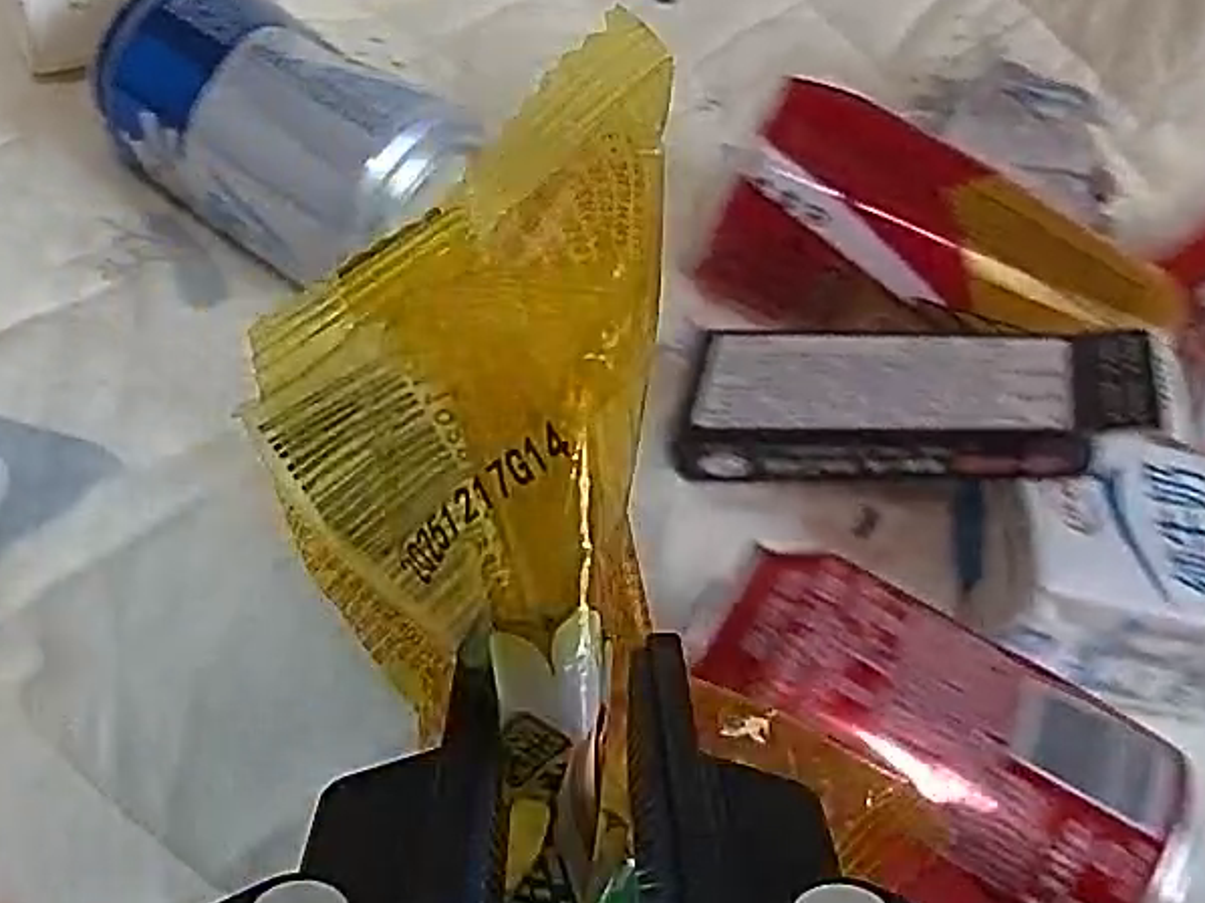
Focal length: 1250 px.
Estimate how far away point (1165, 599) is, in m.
0.281
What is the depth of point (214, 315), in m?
0.331
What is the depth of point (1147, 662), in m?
0.293
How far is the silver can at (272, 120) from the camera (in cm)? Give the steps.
Real size ≈ 5.8 cm
Edges: (212, 222), (321, 38)
Size in the image = √((321 − 212)² + (222 − 38)²) = 214 px
Distance = focal length × real size / size in the image = 1250 × 5.8 / 214 = 33.9 cm
